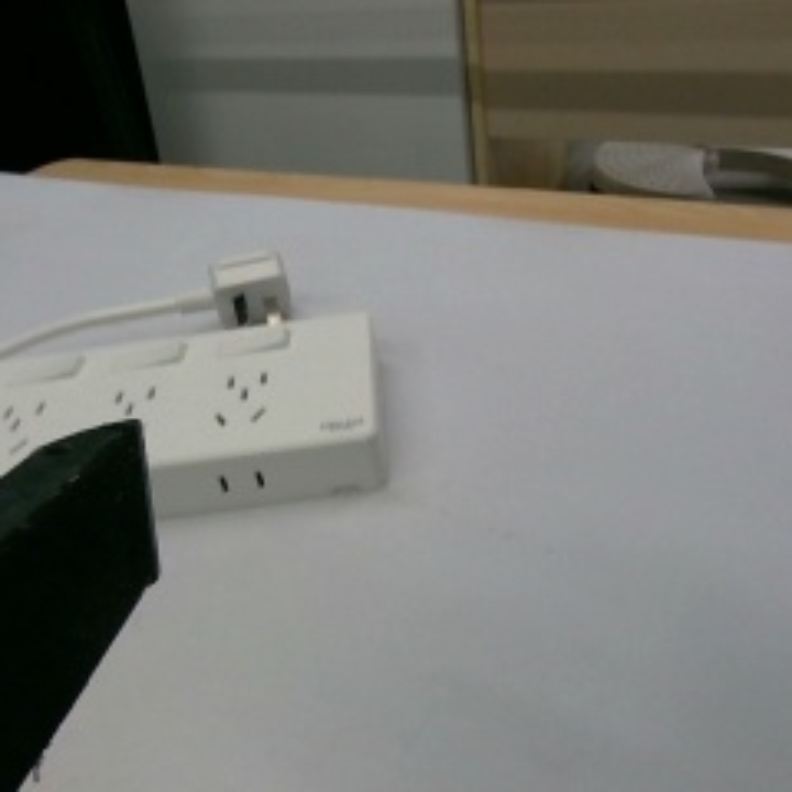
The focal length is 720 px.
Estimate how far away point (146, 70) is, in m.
1.782
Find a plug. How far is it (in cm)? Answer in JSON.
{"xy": [249, 288], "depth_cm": 33.8}
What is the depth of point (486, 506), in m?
0.243
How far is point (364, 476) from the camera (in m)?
0.252
